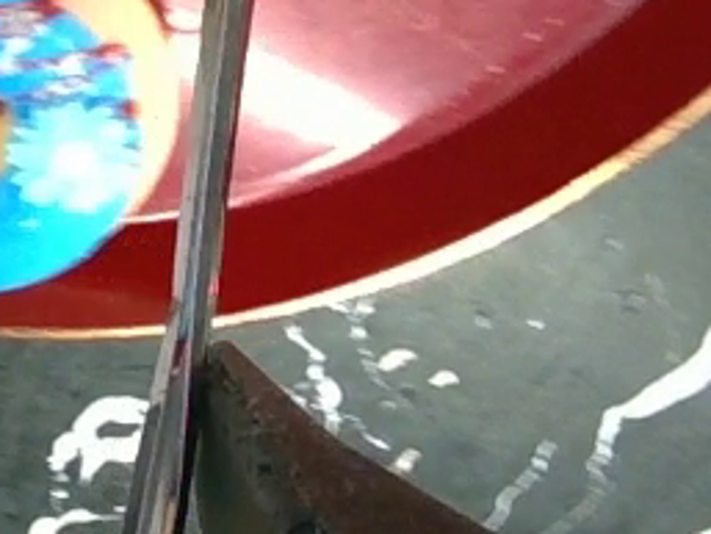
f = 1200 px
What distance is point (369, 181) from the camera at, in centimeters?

Looks like 23.1 centimeters.

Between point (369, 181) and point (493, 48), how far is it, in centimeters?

It comes to 3.3 centimeters.

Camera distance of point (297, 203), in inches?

9.1 inches from the camera.

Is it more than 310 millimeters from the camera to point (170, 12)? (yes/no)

no

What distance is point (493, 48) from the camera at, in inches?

About 8.9 inches from the camera.

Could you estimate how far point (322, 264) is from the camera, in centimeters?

I'd say 22.3 centimeters.

